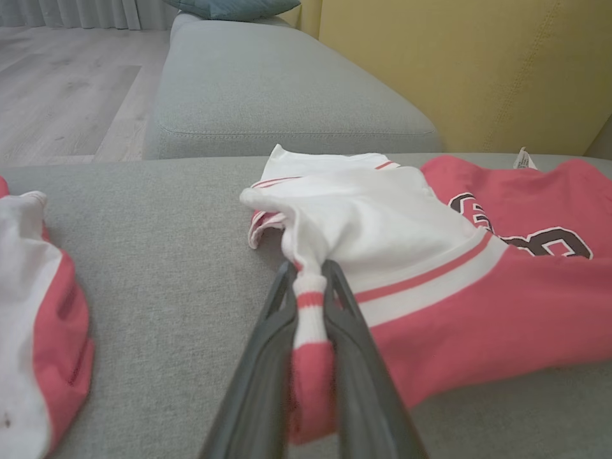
What's the z-distance of the yellow backrest @ column 475, row 64 from the camera? Answer: approx. 584mm
I need to know if the spot at column 313, row 73 is closer than 1000mm to the camera. Reply YES or NO. Answer: YES
Tell me the distance from the viewpoint to the spot at column 304, row 277. Answer: approx. 89mm
Quick one: depth of the spot at column 591, row 130? Answer: approx. 612mm
Out of the spot at column 509, row 120 and the spot at column 112, row 334, which is closer in? Answer: the spot at column 112, row 334
Along the viewing direction, how far away is the spot at column 115, row 54? Answer: approx. 2114mm
